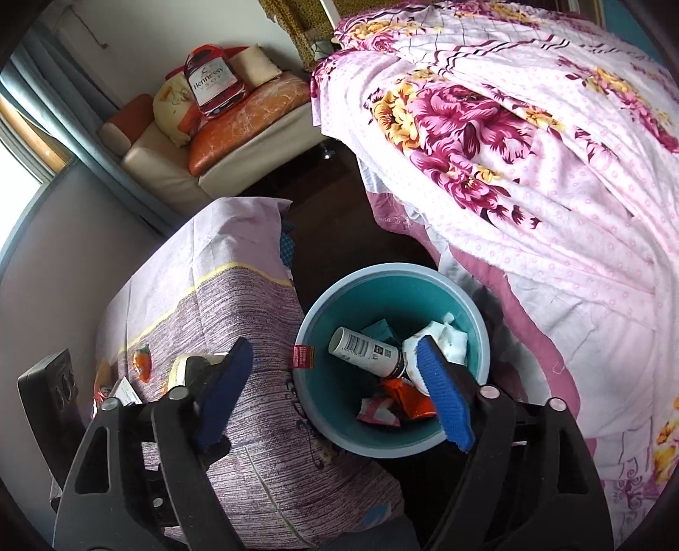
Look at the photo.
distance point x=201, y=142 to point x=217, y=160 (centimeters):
19.1
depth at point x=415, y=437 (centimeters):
24.6
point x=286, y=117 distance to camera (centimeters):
93.7
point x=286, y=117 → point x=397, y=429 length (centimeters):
111.0
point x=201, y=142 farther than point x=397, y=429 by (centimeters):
71.3
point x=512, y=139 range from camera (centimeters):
19.4
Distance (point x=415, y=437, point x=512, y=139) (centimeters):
34.0
